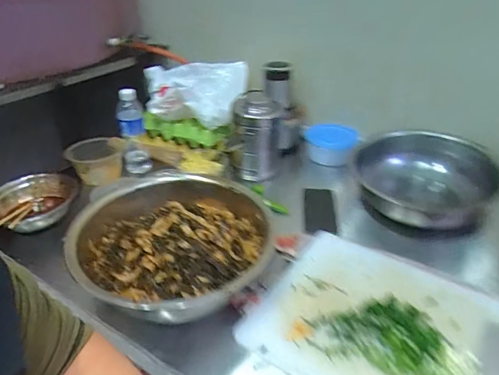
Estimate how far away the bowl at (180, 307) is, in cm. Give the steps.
Edges: (63, 247), (274, 247)
Physical size ≈ 39.9 cm
Size in the image = 274 − 63 = 211 px
Focal length ≈ 390 px
Depth = focal length × physical size / size in the image = 390 × 39.9 / 211 = 73.7 cm
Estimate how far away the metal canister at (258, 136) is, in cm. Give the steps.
Edges: (259, 90), (253, 182)
Physical size ≈ 24.3 cm
Size in the image = √((259 − 253)² + (182 − 90)²) = 92 px
Depth = focal length × physical size / size in the image = 390 × 24.3 / 92 = 103.0 cm
